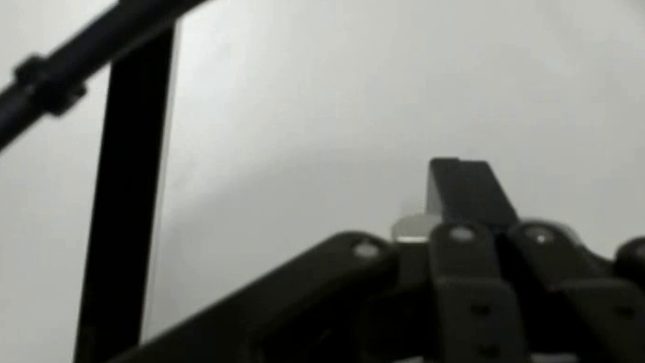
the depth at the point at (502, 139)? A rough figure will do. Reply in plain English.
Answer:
Somewhere near 23 cm.
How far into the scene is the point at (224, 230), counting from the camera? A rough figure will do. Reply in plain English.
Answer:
It's 21 cm away.
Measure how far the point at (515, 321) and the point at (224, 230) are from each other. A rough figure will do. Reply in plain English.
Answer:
I get 13 cm.
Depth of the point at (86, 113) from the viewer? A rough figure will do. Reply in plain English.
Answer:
21 cm.
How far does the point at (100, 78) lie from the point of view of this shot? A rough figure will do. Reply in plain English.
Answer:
About 21 cm.
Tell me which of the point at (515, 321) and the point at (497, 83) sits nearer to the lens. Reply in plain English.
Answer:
That would be the point at (515, 321).
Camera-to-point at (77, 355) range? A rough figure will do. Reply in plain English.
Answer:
20 cm, roughly.
